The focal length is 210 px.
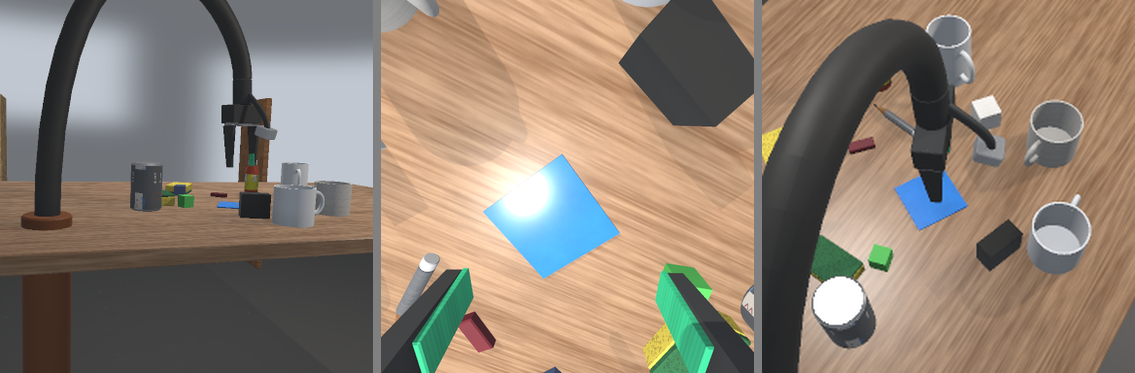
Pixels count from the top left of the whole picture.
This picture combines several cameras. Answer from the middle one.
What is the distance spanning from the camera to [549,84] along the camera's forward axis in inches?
6.36

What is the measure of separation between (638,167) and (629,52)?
0.285 feet

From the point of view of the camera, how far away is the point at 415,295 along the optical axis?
0.211 metres

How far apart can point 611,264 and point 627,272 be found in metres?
0.019

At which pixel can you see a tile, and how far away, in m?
(552, 217), 0.192 m

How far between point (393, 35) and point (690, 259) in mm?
317

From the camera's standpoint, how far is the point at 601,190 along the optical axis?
0.610 feet

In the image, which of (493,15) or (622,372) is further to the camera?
(622,372)

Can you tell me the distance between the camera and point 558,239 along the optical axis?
0.199 meters

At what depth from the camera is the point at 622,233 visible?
19.8 cm

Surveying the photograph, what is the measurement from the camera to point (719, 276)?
20.9cm

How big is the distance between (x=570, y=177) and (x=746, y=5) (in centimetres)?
17.2

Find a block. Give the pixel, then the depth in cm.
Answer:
[477,332], 22.6 cm

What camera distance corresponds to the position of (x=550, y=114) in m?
0.168

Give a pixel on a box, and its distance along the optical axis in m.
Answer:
(691, 64), 0.107 m

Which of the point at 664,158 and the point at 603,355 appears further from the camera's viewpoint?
the point at 603,355

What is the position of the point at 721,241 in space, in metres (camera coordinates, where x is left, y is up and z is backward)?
(-0.147, -0.052, -0.197)

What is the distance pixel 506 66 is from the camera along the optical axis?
0.521ft

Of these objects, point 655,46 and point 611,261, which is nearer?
point 655,46

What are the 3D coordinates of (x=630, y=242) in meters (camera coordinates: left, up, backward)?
(-0.061, -0.054, -0.201)

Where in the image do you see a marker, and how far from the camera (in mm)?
(418, 283), 205 mm
